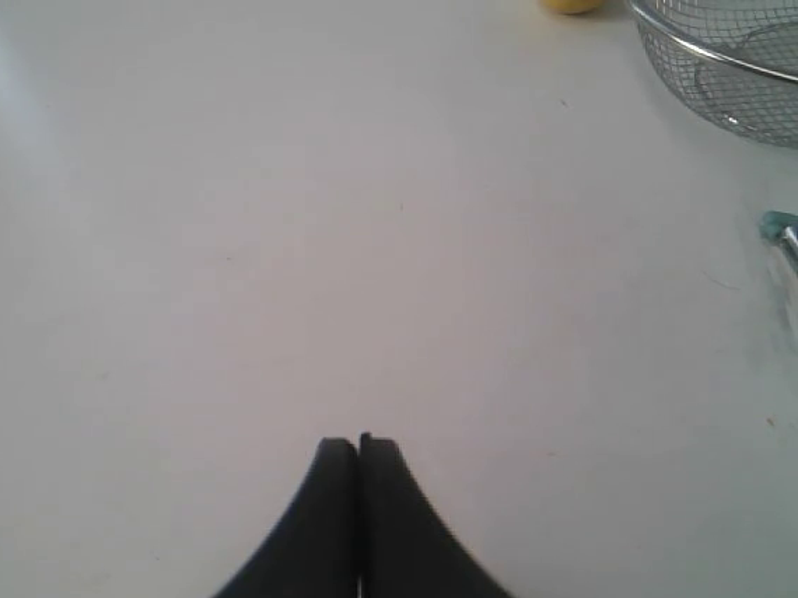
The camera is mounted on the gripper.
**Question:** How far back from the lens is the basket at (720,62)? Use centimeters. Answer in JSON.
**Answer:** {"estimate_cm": 28.8}

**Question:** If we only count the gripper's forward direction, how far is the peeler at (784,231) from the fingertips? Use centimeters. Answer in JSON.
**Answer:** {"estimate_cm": 18.8}

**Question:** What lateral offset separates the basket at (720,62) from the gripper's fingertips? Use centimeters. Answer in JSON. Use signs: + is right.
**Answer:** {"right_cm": 15.3}

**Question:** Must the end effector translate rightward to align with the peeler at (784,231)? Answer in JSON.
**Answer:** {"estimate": true}

